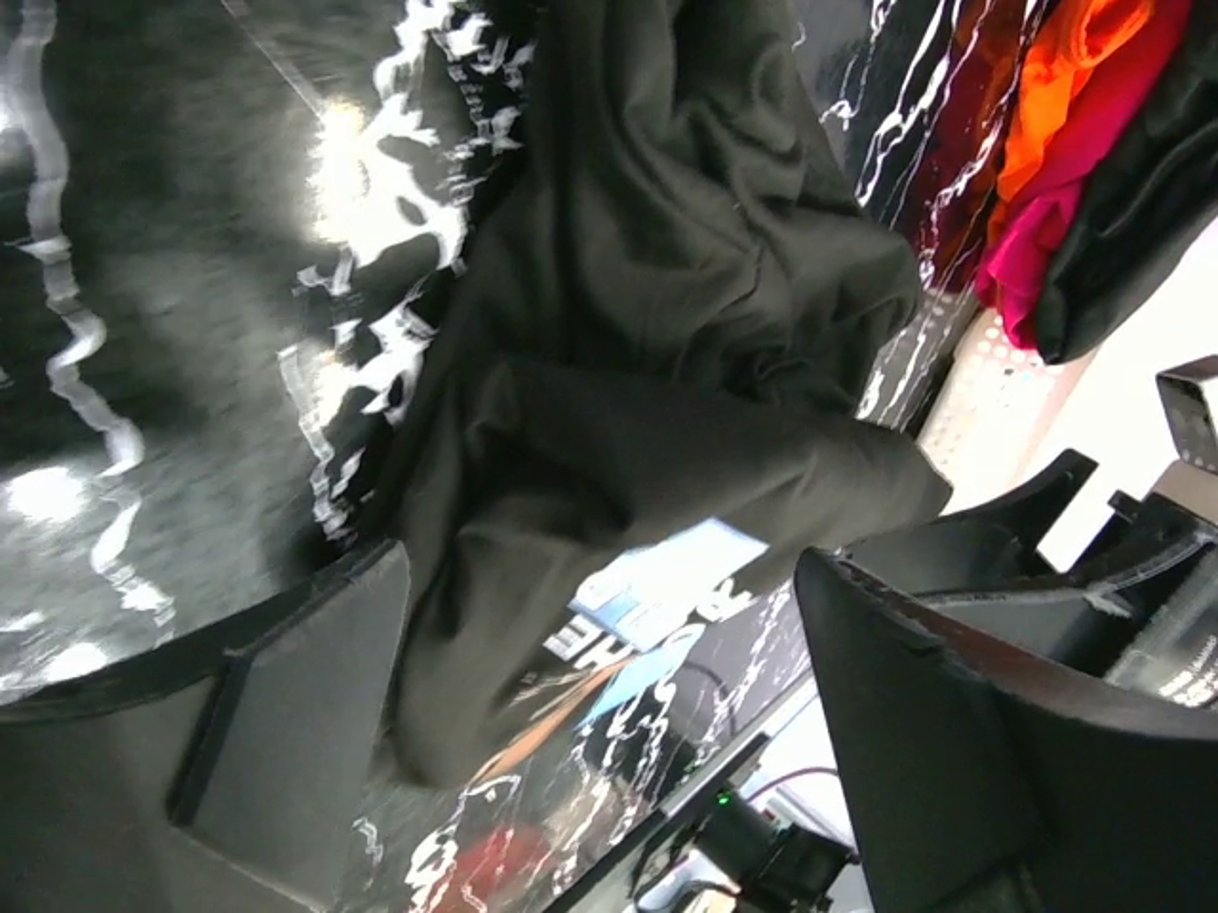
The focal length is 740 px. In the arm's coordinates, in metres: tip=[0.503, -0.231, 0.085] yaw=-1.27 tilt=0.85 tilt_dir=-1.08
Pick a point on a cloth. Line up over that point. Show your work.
Cloth: at (678, 295)
Where the gripper would land: (442, 446)
Offset right in the picture ≈ 0.066 m
Offset up in the picture ≈ 0.020 m
Picture right, in the arm's axes = (cos(yaw), sin(yaw)) = (cos(-1.27), sin(-1.27)) = (0.296, -0.955)
Picture up, in the arm's axes = (-sin(yaw), cos(yaw)) = (0.955, 0.296)
Move = offset right × picture right + offset up × picture up = 0.066 × (0.296, -0.955) + 0.020 × (0.955, 0.296) = (0.039, -0.057) m
New position = tip + move = (0.503, -0.231) + (0.039, -0.057) = (0.542, -0.288) m
Distance to move = √(0.039² + (-0.057)²) = 0.069 m
Lined up to begin with (within 0.02 m)? 0.069 ≥ 0.02, so no
